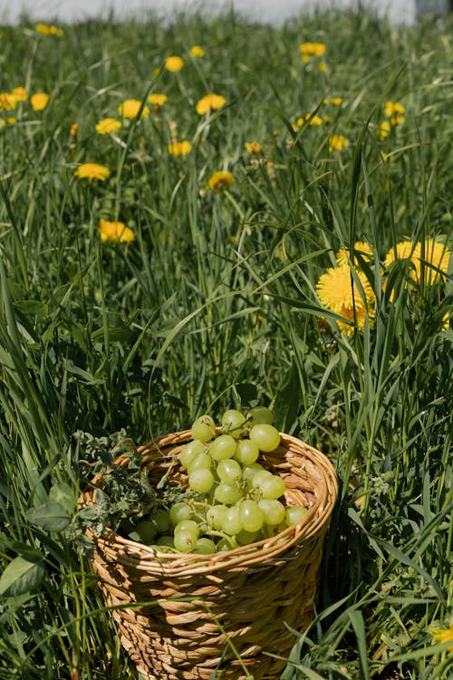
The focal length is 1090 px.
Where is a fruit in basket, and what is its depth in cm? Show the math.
Pixel: (222, 490)
Endpoints: (178, 551), (271, 412)
Apparent span = √((271 - 178)² + (551 - 412)²) = 167 px
Actual span ≈ 12.4 cm
Distance = focal length · actual span / apparent span = 1090 · 12.4 / 167 = 80.9 cm
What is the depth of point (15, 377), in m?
0.747
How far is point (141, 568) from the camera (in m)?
0.716
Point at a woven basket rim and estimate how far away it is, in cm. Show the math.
Pixel: (229, 557)
Endpoints: (91, 539), (334, 502)
Apparent span = √((334 - 91)² + (539 - 502)²) = 246 px
Actual span ≈ 16.5 cm
Distance = focal length · actual span / apparent span = 1090 · 16.5 / 246 = 73.1 cm
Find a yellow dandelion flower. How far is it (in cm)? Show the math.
Pixel: (346, 297)
Endpoints: (327, 269), (364, 326)
Apparent span = √((364 - 327)² + (326 - 269)²) = 68 px
Actual span ≈ 5.4 cm
Distance = focal length · actual span / apparent span = 1090 · 5.4 / 68 = 86.6 cm
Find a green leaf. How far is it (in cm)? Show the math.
Pixel: (50, 516)
Endpoints: (27, 513), (70, 519)
Apparent span = √((70 - 27)² + (519 - 513)²) = 43 px
Actual span ≈ 2.8 cm
Distance = focal length · actual span / apparent span = 1090 · 2.8 / 43 = 71.0 cm
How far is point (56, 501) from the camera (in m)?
0.726
